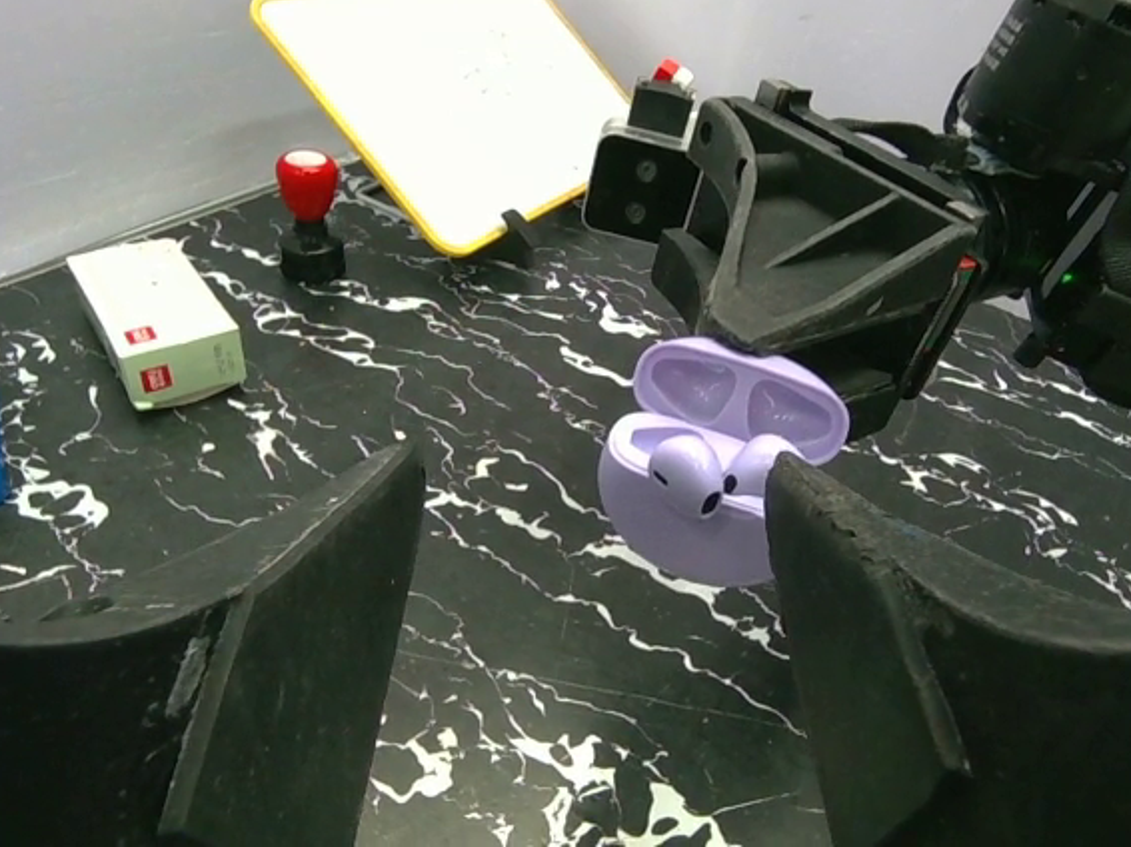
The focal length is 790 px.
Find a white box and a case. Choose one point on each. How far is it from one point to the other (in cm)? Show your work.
White box: pixel (154, 322), depth ≈ 38.5 cm
Case: pixel (726, 458), depth ≈ 16.5 cm
Offset across the image ≈ 25.0 cm
Depth offset = 38.5 − 16.5 = 22.0 cm
Total distance = √(offset across the image² + depth offset²) = √(25.0² + 22.0²) = 33.3 cm
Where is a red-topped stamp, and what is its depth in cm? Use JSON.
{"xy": [308, 208], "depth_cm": 47.7}
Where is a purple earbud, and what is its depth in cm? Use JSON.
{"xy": [688, 470], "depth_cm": 15.9}
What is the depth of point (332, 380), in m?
0.43
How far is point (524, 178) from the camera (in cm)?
57.2
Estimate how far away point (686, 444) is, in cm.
16.1
